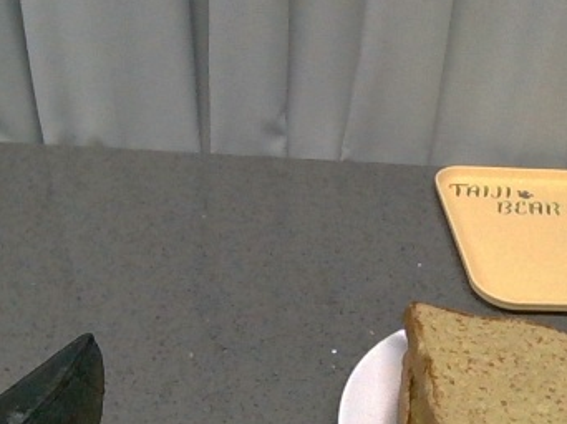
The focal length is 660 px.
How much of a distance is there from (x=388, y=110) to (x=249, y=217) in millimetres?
198

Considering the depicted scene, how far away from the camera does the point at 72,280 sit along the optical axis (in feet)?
1.781

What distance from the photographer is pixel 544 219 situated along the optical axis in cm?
64.5

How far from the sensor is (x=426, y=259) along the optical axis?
585 mm

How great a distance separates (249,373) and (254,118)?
34.7 cm

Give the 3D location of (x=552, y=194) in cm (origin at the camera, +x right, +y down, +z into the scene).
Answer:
(28.6, -1.8, 68.9)

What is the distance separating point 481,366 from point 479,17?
0.415 m

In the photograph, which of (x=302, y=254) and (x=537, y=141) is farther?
(x=537, y=141)

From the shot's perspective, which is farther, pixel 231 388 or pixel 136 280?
pixel 136 280

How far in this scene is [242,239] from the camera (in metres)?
0.604

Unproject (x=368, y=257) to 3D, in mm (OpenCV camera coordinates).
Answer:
(76, 41, 585)

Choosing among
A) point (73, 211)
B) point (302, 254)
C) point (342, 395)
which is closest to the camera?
point (342, 395)

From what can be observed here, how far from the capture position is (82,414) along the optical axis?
9.2cm

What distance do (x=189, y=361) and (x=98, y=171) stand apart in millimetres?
320

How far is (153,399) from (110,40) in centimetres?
40.8

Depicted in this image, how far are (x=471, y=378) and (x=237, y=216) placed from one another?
334 millimetres

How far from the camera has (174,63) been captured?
70.1 centimetres

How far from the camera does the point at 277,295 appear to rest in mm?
533

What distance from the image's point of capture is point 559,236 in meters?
0.621

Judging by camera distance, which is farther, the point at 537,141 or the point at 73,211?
the point at 537,141

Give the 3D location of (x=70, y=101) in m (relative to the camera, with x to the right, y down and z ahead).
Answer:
(-0.231, -0.120, 0.737)

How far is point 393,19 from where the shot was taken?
0.655 metres

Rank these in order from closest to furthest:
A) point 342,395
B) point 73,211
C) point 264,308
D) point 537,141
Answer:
point 342,395
point 264,308
point 73,211
point 537,141
